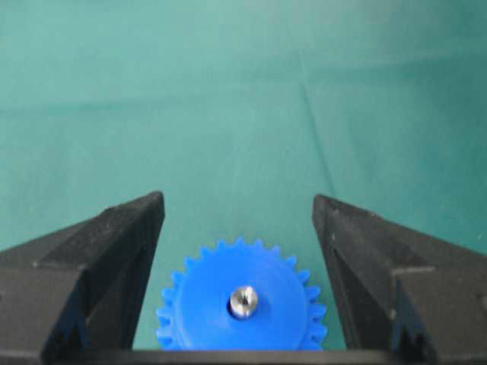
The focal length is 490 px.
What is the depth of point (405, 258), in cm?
10.2
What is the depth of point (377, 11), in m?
0.39
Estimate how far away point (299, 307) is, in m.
0.22
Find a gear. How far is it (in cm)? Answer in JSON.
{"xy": [205, 304], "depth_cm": 21.8}
